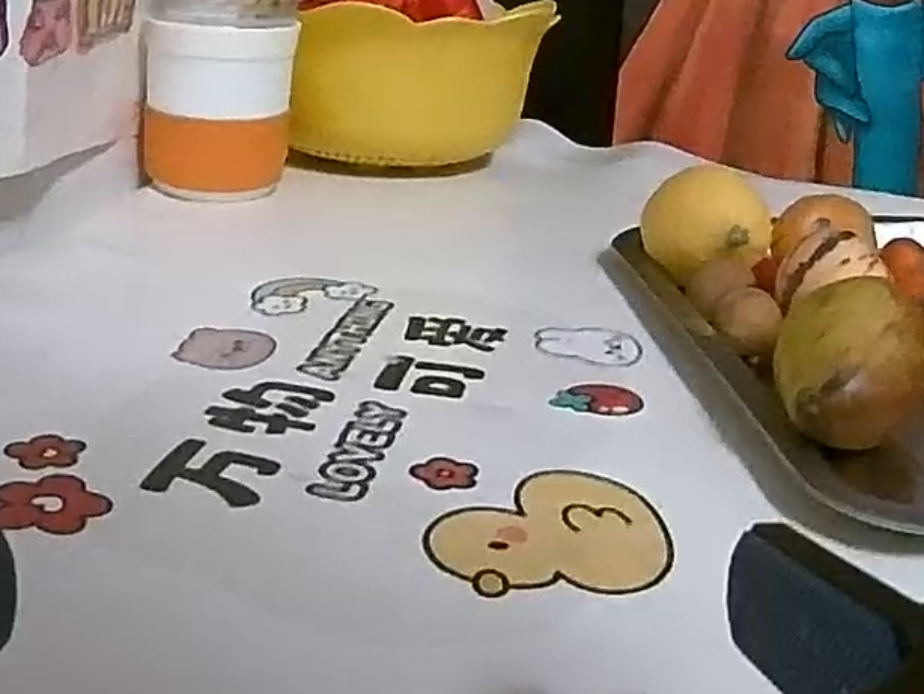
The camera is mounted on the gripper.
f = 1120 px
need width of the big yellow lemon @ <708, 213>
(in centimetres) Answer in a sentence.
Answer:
The big yellow lemon @ <708, 213> has a width of 5.6 centimetres.
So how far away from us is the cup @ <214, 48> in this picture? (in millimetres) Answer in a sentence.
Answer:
The cup @ <214, 48> is at a depth of 558 millimetres.
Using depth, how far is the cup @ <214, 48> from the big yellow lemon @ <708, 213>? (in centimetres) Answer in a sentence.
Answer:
The direct distance between the cup @ <214, 48> and the big yellow lemon @ <708, 213> works out to 25.9 centimetres.
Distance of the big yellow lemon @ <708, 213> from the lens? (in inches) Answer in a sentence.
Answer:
The range from the camera to the big yellow lemon @ <708, 213> is 17.9 inches.
